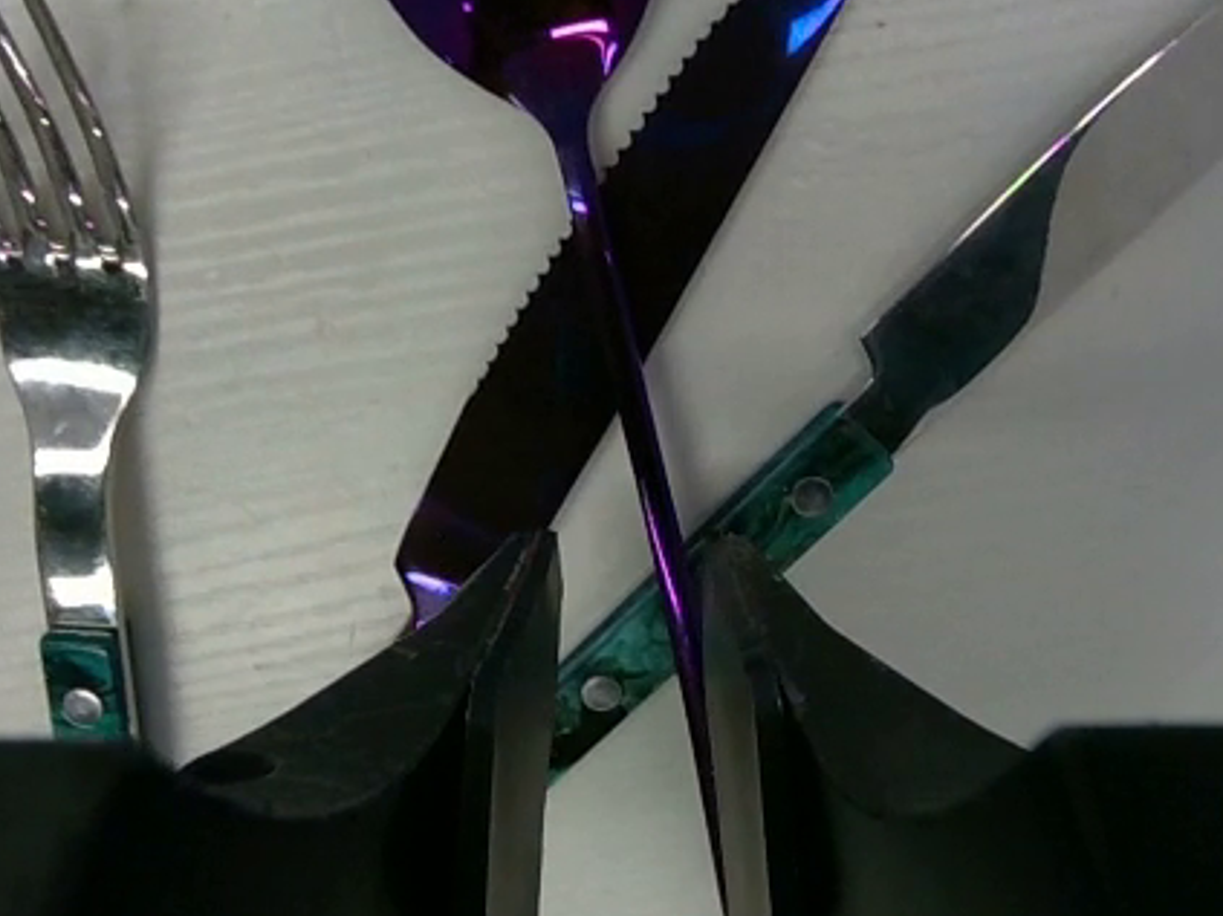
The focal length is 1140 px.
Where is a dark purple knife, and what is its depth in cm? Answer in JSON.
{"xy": [536, 417], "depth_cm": 16.9}
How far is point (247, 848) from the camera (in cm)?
4.3
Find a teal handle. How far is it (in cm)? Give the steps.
Location: (88, 663)
Opposite edges: (47, 689), (125, 681)
Size in pixels = √((125 - 47)² + (689 - 681)²) = 78 px
Actual size ≈ 1.2 cm
Depth = focal length · actual size / size in pixels = 1140 · 1.2 / 78 = 17.5 cm
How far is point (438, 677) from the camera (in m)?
0.093
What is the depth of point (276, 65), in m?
0.155
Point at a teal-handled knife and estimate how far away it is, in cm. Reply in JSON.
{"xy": [1218, 79], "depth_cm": 15.3}
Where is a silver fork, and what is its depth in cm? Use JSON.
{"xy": [53, 223], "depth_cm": 16.2}
